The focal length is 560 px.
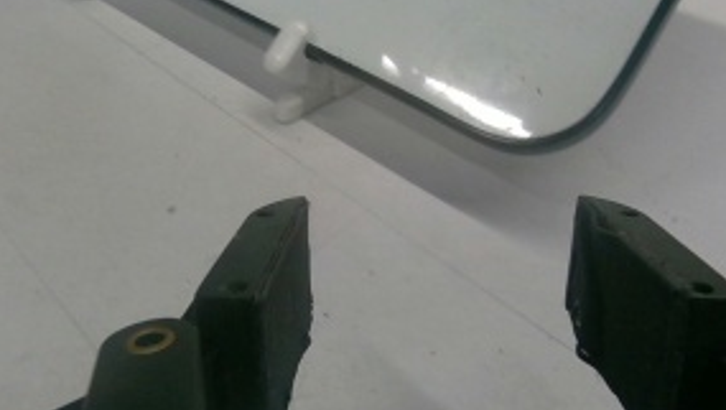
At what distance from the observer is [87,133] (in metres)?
0.23

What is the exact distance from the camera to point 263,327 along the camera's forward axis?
72mm

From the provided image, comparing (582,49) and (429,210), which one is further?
(429,210)

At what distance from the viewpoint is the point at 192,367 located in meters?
0.06

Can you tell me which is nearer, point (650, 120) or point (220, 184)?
point (220, 184)

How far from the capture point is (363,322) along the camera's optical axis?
165mm

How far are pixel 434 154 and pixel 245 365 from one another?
15.5 cm

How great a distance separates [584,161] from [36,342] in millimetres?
195

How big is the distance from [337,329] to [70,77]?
0.19m

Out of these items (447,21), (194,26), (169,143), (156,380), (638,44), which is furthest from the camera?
(194,26)

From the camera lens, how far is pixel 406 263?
17.9cm

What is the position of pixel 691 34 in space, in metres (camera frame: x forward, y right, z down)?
(0.281, 0.173, -0.090)

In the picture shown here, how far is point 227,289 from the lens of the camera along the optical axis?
0.240ft

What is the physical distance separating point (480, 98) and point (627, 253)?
109 mm

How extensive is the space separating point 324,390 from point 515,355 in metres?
0.05

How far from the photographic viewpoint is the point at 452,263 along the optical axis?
0.18 meters

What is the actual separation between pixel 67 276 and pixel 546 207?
0.16m

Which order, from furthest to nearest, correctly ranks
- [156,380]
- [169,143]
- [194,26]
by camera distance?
[194,26] > [169,143] > [156,380]

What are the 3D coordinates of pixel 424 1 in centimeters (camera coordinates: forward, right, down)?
(19.5, 2.2, -7.2)

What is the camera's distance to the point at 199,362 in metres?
0.07

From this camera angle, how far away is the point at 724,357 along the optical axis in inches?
2.65

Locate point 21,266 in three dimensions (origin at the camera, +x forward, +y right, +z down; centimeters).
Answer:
(18.5, -11.1, 2.0)

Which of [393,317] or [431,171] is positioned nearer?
[393,317]
